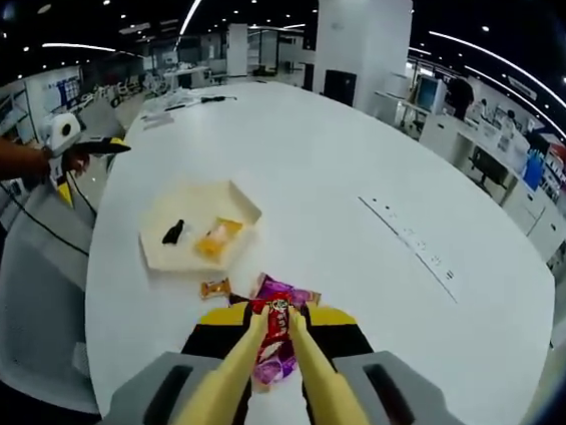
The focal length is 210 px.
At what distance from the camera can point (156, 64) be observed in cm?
432.7

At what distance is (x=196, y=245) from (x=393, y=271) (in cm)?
31.8

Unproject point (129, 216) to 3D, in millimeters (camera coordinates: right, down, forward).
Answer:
(-320, 7, 360)

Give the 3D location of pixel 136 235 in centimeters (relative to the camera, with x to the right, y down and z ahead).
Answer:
(-27.2, 4.2, 32.6)

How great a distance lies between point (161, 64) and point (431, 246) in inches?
282.90

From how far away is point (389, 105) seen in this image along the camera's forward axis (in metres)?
2.646

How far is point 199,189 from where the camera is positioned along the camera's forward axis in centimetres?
39.9

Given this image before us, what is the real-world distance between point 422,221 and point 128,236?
610 mm

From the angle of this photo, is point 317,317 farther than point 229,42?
No

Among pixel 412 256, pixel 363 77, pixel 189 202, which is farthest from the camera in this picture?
pixel 363 77

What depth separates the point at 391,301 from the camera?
0.879 ft

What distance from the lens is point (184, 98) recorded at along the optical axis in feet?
3.427

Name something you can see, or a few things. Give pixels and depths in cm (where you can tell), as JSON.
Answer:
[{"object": "grey mesh chair", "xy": [31, 302]}, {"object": "small orange candy", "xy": [214, 289], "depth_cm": 26.3}, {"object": "tray", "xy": [196, 207], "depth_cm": 38.1}, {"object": "red snack packet", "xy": [279, 320], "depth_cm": 11.9}, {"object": "purple packet", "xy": [267, 372], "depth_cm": 18.0}]

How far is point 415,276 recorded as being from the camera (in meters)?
0.300

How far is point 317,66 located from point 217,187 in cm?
337.9

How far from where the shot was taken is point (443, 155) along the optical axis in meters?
1.674

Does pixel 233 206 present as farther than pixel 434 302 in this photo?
Yes

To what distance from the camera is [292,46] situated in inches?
194.69
